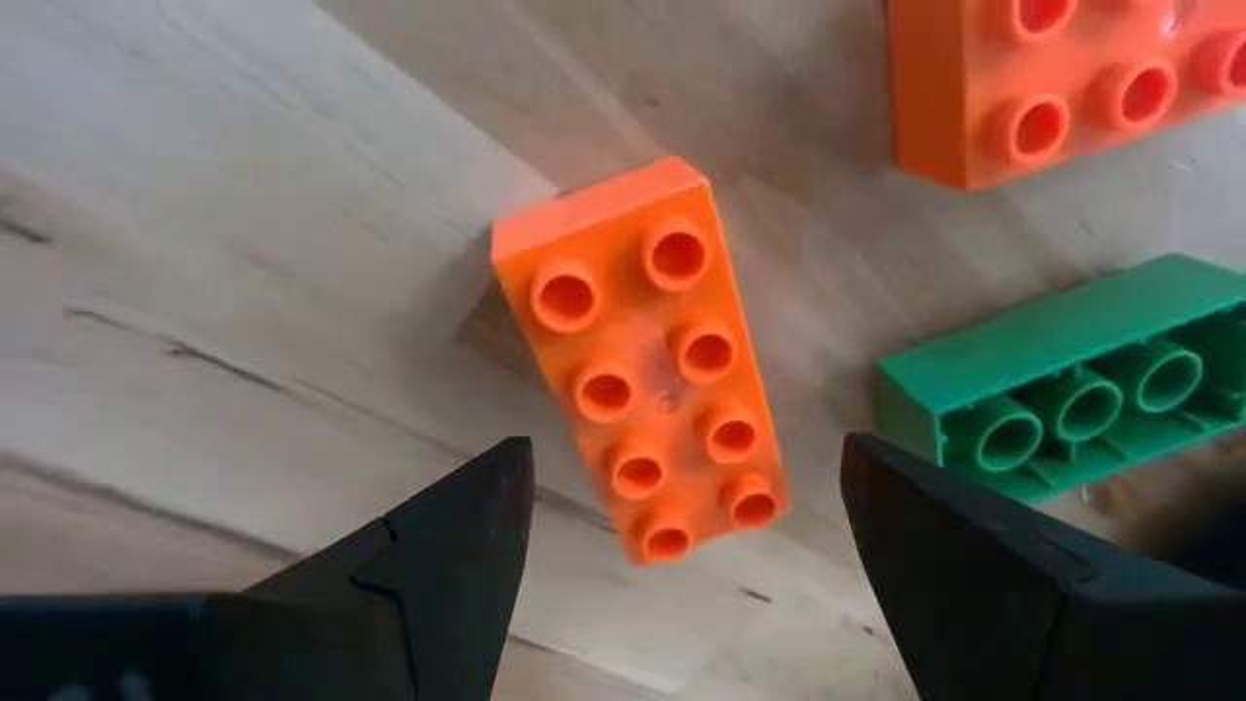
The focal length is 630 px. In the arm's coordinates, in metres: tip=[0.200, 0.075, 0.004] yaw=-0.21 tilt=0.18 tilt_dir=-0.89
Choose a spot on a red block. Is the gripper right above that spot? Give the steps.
Red block: pixel (643, 361)
Where the gripper would land: (695, 460)
Error right in the picture ≈ -0.011 m
Error up in the picture ≈ 0.023 m
Picture right, in the arm's axes = (cos(yaw), sin(yaw)) = (cos(-0.21), sin(-0.21)) = (0.978, -0.208)
Picture up, in the arm's axes = (-sin(yaw), cos(yaw)) = (0.208, 0.978)
Move = error right × picture right + error up × picture up = -0.011 × (0.978, -0.208) + 0.023 × (0.208, 0.978) = (-0.006, 0.025) m
Goal = tip + move = (0.200, 0.075) + (-0.006, 0.025) = (0.194, 0.100) m
Length of the move = √((-0.006)² + 0.025²) = 0.026 m
Lined up (within 0.02 m)? 0.026 ≥ 0.02, so no
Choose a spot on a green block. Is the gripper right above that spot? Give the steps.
Green block: pixel (1071, 380)
Where the gripper would land: (695, 460)
Error right in the picture ≈ 0.068 m
Error up in the picture ≈ 0.011 m
Picture right, in the arm's axes = (cos(yaw), sin(yaw)) = (cos(-0.21), sin(-0.21)) = (0.978, -0.208)
Picture up, in the arm's axes = (-sin(yaw), cos(yaw)) = (0.208, 0.978)
Move = error right × picture right + error up × picture up = 0.068 × (0.978, -0.208) + 0.011 × (0.208, 0.978) = (0.069, -0.003) m
Goal = tip + move = (0.200, 0.075) + (0.069, -0.003) = (0.269, 0.072) m
Length of the move = √(0.069² + (-0.003)²) = 0.069 m
Lined up (within 0.02 m)? 0.069 ≥ 0.02, so no
